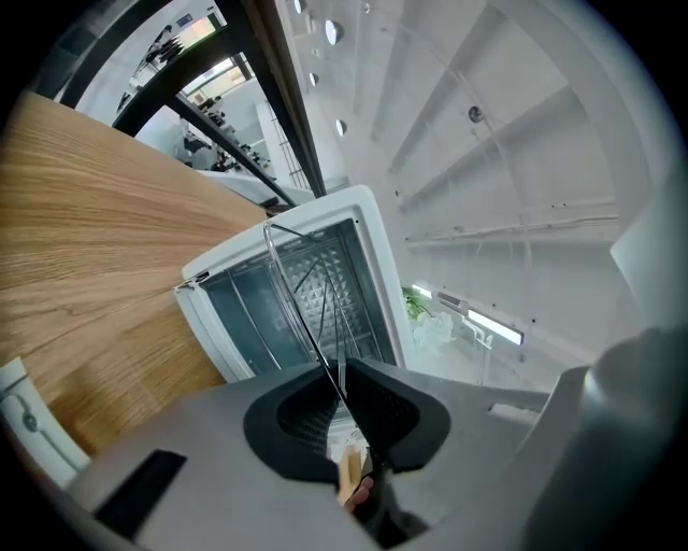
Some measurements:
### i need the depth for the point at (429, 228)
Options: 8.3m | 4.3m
4.3m

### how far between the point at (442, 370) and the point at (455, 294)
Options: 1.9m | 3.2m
1.9m

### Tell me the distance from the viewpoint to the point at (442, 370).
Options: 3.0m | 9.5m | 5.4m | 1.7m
3.0m

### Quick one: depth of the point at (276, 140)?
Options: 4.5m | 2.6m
4.5m

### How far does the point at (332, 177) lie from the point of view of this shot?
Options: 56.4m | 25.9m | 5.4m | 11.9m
5.4m

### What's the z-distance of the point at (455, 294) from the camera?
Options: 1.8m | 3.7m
3.7m

